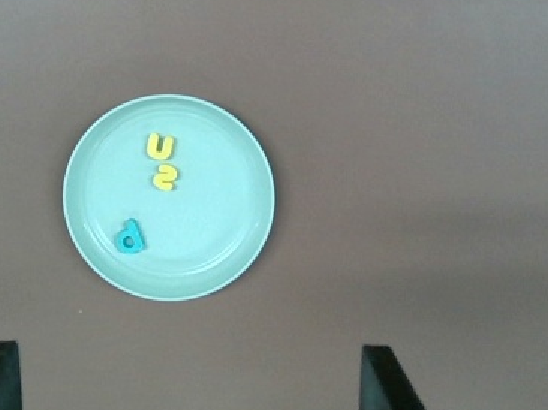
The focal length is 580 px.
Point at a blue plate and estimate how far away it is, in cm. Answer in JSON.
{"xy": [202, 231], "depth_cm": 56.8}
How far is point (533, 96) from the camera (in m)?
0.557
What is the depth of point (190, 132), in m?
0.555
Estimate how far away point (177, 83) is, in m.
0.555
